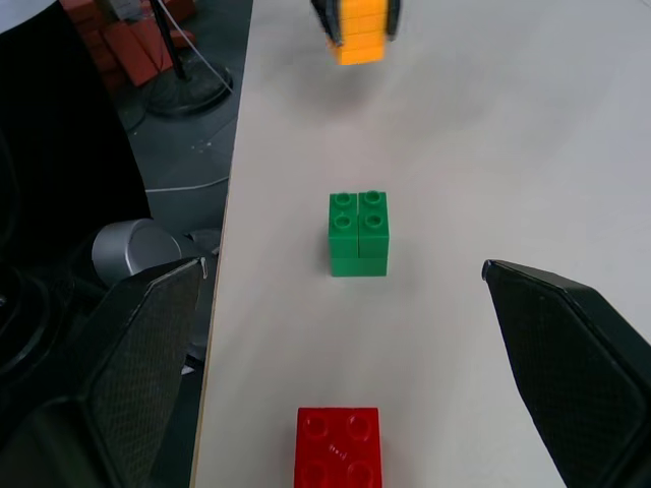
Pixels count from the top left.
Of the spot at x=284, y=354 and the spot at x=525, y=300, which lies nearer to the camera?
the spot at x=525, y=300
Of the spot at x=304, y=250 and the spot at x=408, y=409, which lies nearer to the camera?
the spot at x=408, y=409
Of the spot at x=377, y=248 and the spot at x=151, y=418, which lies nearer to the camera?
the spot at x=151, y=418
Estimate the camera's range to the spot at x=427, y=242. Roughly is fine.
24 centimetres
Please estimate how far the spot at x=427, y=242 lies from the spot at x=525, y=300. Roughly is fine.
16 centimetres
